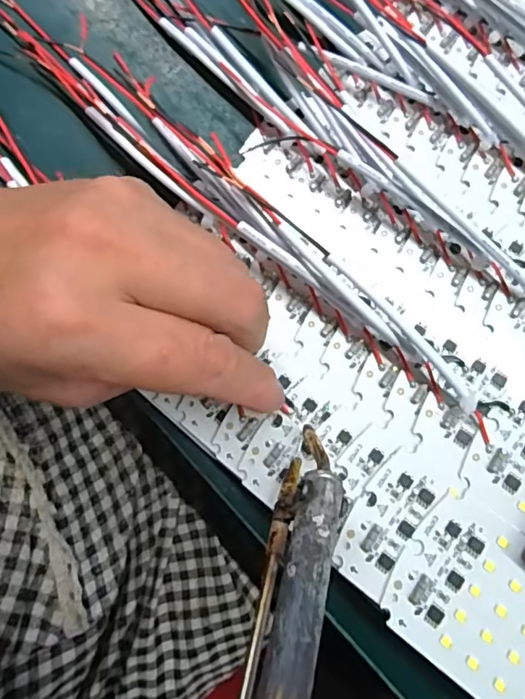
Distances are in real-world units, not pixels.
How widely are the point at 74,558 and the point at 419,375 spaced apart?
7.69 inches

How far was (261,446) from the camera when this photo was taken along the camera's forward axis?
8.21 inches

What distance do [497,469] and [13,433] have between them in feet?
0.716

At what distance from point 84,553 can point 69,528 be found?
0.016 m

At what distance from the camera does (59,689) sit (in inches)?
11.62

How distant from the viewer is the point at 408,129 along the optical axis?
223 millimetres

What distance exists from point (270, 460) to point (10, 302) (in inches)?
4.18

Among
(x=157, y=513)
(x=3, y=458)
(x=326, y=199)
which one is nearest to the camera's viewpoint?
(x=326, y=199)

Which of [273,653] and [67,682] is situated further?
[67,682]

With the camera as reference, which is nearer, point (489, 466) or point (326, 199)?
point (489, 466)

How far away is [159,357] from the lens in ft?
0.505

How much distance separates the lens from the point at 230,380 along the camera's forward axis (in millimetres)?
171

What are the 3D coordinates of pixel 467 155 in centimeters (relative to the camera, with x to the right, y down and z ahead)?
(9.2, -8.7, 21.3)

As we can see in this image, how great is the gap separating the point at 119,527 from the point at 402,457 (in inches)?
6.73

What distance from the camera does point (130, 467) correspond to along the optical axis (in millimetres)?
308

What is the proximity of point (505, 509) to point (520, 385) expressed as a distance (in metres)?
0.044

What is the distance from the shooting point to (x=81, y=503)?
0.302 metres

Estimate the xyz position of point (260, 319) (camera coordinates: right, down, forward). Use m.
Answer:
(0.001, -0.011, 0.171)

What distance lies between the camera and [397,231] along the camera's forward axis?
21.4 cm

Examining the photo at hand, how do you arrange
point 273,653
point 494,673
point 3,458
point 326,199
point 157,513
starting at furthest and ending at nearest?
point 157,513, point 3,458, point 326,199, point 494,673, point 273,653

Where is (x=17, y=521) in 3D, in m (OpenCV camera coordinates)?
(-0.107, 0.074, 0.275)

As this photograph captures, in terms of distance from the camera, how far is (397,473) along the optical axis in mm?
193

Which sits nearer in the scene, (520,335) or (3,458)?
(520,335)
